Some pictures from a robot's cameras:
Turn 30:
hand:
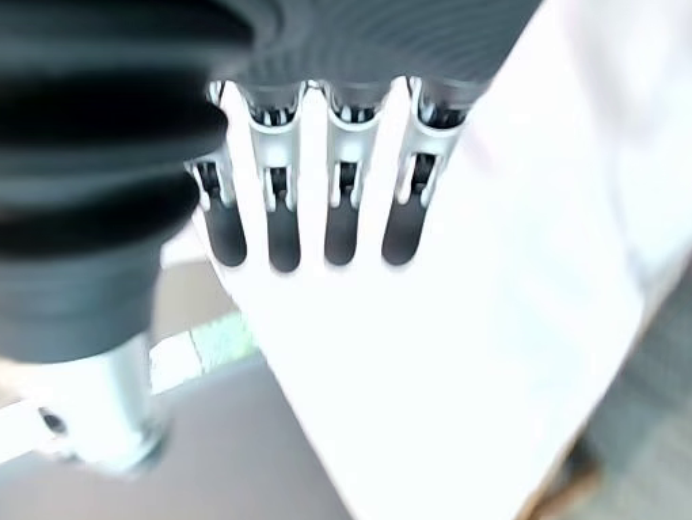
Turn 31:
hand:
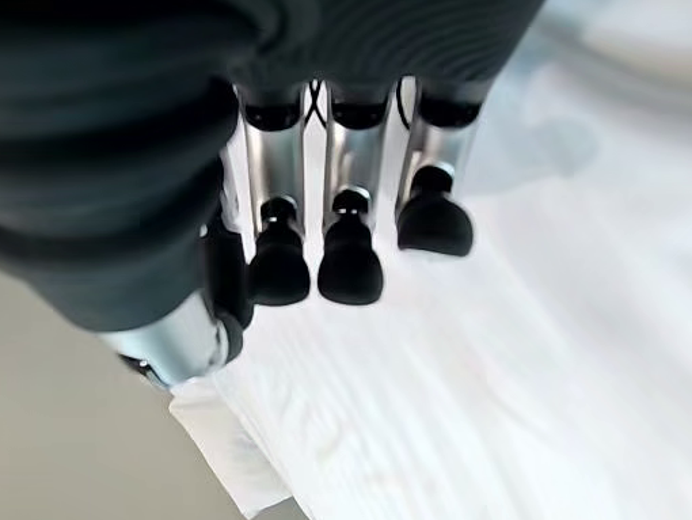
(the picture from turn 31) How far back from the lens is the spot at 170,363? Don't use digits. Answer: Nine centimetres.
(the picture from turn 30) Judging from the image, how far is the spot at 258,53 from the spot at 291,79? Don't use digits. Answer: One centimetre.
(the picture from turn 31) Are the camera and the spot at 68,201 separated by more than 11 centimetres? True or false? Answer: False.
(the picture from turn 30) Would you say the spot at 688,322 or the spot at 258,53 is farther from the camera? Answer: The spot at 688,322.
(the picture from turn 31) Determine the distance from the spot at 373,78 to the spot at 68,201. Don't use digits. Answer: Six centimetres.
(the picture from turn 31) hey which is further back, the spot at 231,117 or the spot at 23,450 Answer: The spot at 23,450.
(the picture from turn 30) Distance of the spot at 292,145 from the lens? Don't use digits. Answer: Thirteen centimetres.
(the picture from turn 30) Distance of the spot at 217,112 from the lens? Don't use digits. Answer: Seven centimetres.
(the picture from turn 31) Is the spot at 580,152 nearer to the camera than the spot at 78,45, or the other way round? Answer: The spot at 78,45.
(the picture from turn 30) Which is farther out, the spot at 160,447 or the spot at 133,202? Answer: The spot at 160,447.
